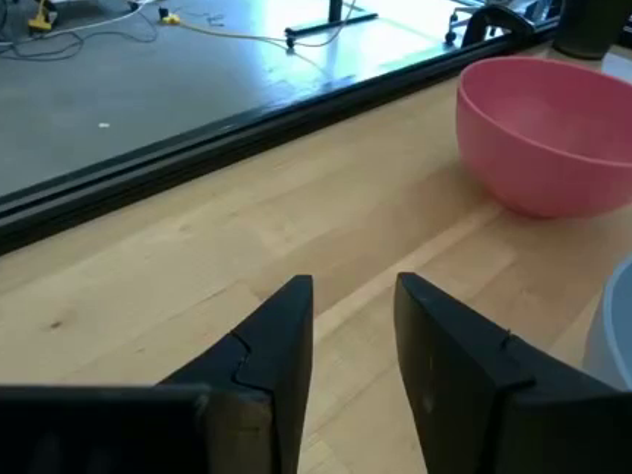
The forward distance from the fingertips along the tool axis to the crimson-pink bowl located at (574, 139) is 28.4cm.
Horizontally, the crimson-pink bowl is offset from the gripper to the right.
